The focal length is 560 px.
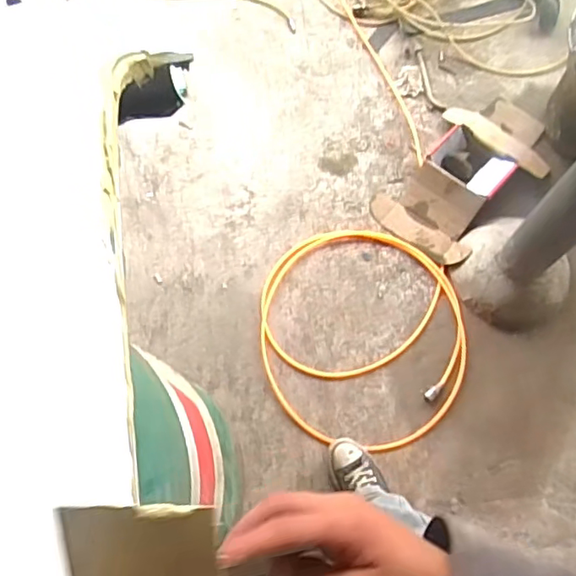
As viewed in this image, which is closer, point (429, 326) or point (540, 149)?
point (429, 326)

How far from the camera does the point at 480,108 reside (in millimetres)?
1848

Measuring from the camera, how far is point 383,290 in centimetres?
158.9

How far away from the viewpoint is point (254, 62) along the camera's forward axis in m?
1.790

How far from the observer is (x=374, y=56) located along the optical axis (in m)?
1.815

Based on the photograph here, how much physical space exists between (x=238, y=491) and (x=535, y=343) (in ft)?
3.023

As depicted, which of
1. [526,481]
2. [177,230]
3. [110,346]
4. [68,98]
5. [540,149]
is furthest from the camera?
[540,149]

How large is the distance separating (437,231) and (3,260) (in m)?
1.344

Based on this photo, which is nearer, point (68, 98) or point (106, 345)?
point (106, 345)

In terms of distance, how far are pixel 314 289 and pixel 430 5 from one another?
105.4 cm

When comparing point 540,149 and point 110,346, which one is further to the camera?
point 540,149

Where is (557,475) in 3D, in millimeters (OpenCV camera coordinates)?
(710, 495, 1474)

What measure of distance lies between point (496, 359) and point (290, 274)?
0.615 meters

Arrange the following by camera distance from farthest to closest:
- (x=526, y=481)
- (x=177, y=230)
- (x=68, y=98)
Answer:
1. (x=177, y=230)
2. (x=526, y=481)
3. (x=68, y=98)

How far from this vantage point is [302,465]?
1428mm

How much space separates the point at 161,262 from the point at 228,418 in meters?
0.484

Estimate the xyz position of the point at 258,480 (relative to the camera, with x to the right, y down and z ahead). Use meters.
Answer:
(-0.074, 0.492, 1.428)

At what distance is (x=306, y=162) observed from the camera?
5.582 ft

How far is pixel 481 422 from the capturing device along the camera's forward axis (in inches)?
58.16

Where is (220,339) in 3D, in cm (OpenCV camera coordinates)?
(-18.3, 13.9, 152.5)

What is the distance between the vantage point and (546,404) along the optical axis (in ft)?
5.085

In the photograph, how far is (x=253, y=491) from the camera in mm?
1409

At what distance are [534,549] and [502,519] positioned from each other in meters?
0.093
